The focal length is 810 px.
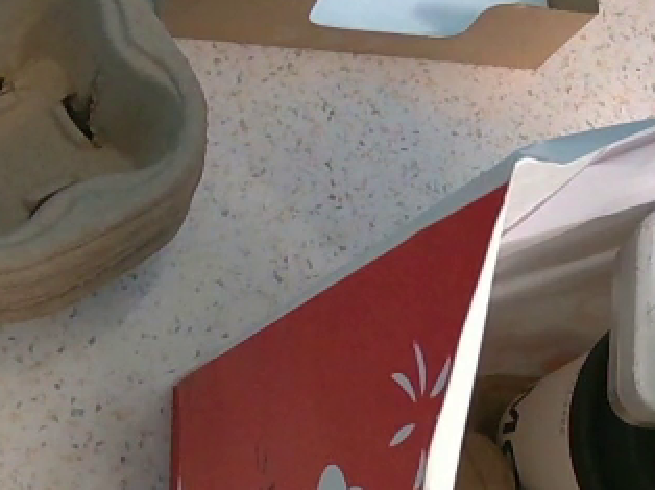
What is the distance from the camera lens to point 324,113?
15.48 inches

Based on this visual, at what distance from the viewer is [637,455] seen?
23.2 centimetres

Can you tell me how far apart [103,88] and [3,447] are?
0.451 feet

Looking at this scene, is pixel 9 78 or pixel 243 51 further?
pixel 243 51

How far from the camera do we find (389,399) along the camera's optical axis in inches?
4.68

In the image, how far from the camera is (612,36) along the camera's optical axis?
18.39 inches

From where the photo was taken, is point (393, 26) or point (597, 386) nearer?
point (597, 386)

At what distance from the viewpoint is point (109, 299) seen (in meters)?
0.34

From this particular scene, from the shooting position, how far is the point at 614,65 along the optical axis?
0.46 meters

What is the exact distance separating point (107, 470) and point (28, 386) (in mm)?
44

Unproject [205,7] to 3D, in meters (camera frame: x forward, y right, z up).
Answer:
(0.356, -0.051, 0.102)

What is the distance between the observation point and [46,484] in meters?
0.31

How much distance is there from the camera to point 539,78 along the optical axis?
0.44 meters

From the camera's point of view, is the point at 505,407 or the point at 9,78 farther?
the point at 505,407

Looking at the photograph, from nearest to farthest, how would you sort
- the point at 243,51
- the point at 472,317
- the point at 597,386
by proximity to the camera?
the point at 472,317 → the point at 597,386 → the point at 243,51

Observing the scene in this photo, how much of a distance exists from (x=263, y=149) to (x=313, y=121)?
0.096 feet

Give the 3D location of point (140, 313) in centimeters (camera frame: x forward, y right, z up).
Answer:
(34.0, -7.5, -2.8)

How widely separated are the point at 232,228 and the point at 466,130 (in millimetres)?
135

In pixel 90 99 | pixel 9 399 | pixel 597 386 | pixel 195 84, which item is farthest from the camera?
pixel 9 399

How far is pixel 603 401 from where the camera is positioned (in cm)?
24.0

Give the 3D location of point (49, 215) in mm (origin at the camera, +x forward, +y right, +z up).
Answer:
(247, -81, 8)

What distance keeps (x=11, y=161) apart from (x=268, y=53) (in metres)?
0.14

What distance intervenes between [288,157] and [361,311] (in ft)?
0.83
